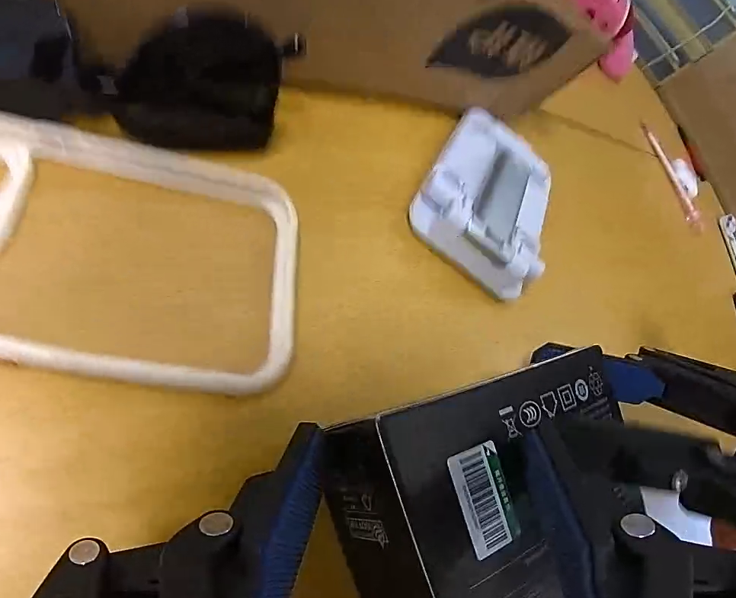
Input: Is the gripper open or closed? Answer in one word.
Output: Open
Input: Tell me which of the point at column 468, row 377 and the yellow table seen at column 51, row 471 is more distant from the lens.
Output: The point at column 468, row 377.
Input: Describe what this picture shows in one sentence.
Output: Dark gripper fingers with blue pads are around a black printed box with a barcode label on a yellow wooden table, with a white folding stand, a white rounded frame, dark sunglasses and a brown cardboard box nearby.
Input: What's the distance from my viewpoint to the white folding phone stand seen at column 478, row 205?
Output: Around 195 millimeters.
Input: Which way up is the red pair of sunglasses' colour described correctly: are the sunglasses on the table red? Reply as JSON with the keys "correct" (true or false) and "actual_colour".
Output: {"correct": false, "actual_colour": "black"}
